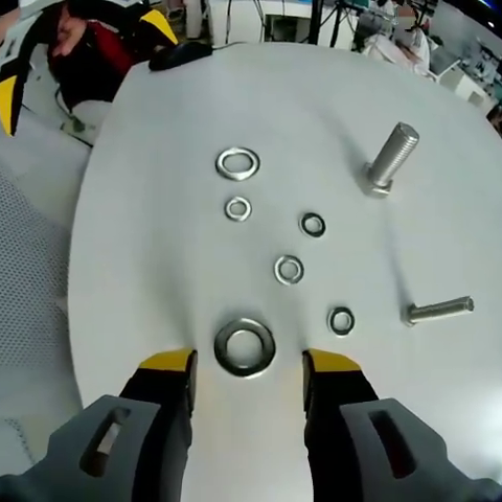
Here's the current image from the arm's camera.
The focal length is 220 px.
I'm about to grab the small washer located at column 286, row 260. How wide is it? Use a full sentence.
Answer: Measured across, the small washer located at column 286, row 260 comes to 0.019 m.
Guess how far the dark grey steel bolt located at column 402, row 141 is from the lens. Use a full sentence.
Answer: The z-distance from the camera to the dark grey steel bolt located at column 402, row 141 is 0.100 m.
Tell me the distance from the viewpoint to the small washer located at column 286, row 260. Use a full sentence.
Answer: Judging by eye, the small washer located at column 286, row 260 is 0.138 m from the camera.
